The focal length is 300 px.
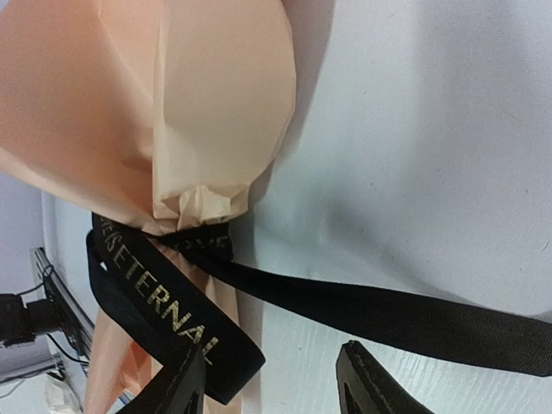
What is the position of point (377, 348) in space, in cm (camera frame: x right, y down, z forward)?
(5.0, 6.5, 12.0)

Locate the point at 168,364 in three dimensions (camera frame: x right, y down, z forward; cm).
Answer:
(-3.0, 4.6, 7.6)

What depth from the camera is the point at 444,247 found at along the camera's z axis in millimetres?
101

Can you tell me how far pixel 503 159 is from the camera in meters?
0.085

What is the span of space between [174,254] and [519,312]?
0.151m

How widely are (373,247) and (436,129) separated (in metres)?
0.054

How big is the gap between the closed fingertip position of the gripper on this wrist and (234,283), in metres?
0.039

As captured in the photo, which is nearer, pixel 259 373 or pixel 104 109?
pixel 104 109

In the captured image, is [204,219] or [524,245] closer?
[524,245]

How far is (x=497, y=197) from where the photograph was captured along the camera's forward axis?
8.7 centimetres

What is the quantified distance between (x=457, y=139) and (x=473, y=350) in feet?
0.280

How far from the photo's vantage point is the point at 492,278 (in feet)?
0.294

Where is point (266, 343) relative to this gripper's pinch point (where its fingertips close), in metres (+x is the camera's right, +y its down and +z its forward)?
(-0.004, 0.028, 0.066)

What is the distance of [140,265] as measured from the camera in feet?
0.370

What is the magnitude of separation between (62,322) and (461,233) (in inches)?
21.86

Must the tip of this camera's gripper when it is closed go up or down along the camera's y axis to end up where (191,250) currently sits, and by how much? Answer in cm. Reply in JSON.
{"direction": "up", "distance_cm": 3.1}

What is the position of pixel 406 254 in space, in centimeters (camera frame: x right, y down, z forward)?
(5.5, 1.9, 11.1)

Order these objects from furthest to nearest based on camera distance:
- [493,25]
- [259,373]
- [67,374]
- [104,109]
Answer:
[67,374] → [259,373] → [104,109] → [493,25]

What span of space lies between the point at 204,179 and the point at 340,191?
0.057m

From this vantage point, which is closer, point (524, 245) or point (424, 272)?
point (524, 245)

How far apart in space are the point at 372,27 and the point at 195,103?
83 mm

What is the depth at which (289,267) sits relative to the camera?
0.146 m

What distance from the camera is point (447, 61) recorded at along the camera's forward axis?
9.2cm

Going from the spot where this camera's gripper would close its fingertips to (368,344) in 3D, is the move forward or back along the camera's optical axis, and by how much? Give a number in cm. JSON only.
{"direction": "forward", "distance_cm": 2.9}

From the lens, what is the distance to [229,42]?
0.288 ft

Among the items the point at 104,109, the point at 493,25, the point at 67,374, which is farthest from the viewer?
the point at 67,374

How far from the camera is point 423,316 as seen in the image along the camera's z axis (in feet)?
0.342
